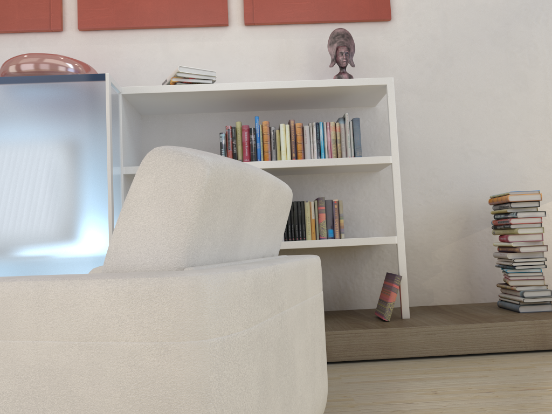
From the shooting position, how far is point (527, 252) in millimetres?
2732

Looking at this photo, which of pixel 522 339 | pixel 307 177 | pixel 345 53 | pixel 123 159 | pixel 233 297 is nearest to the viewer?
pixel 233 297

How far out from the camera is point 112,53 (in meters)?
3.22

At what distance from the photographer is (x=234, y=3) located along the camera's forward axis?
3274mm

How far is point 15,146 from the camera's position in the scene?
248 centimetres

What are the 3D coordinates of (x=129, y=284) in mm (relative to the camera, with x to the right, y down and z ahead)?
(-255, 136, 833)

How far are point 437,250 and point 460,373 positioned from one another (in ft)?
3.81

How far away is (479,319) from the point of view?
2.57 meters

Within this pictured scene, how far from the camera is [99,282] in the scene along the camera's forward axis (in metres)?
0.85

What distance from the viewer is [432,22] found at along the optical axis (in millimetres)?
3308

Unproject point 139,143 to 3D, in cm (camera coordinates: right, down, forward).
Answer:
(-89, -41, 312)

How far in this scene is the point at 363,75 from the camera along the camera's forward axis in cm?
326

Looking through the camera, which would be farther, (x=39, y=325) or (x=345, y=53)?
(x=345, y=53)

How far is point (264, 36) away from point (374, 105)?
35.0 inches

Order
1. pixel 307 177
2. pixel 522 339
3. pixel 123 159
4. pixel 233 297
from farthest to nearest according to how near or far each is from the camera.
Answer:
pixel 307 177 → pixel 123 159 → pixel 522 339 → pixel 233 297

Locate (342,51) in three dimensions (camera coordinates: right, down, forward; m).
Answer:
(0.41, -0.96, 2.95)

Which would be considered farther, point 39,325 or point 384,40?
point 384,40

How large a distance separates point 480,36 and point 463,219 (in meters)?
1.27

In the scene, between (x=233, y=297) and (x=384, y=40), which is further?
(x=384, y=40)

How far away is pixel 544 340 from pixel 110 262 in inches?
91.4

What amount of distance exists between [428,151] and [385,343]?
1421mm

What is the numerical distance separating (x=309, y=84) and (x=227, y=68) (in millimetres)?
731

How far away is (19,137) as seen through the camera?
248cm
